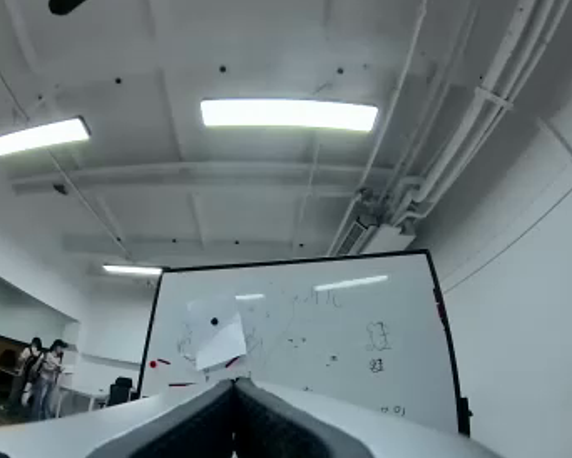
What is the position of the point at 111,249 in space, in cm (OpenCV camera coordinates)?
(-315.8, 33.9, 388.8)

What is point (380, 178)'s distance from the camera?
9.576ft

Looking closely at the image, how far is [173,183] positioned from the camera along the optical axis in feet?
9.390

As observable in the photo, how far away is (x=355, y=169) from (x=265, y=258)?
2.116 meters

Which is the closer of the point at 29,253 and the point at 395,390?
the point at 395,390

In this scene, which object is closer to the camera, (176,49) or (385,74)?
(176,49)

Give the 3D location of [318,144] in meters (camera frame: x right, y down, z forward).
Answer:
(0.358, -0.895, 2.671)

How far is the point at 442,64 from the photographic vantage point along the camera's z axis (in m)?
2.010

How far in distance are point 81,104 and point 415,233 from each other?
14.238 feet

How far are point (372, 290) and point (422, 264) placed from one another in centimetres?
23.9

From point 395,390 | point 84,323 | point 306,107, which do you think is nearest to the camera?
point 395,390

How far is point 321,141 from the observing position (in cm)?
266.4

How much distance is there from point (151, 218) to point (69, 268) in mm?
2568

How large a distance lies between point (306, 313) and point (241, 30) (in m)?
2.192

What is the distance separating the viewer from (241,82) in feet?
7.109

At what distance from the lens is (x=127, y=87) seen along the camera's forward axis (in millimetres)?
2040

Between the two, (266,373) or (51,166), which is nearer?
(266,373)

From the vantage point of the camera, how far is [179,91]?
7.071 ft

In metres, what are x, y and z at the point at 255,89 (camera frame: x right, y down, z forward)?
(-0.253, -1.315, 2.224)

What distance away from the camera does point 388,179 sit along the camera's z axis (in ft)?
9.367

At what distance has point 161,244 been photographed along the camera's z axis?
395.3 cm

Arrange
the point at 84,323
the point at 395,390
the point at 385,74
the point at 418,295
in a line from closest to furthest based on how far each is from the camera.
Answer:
the point at 395,390, the point at 418,295, the point at 385,74, the point at 84,323

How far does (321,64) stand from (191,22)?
115.3 centimetres
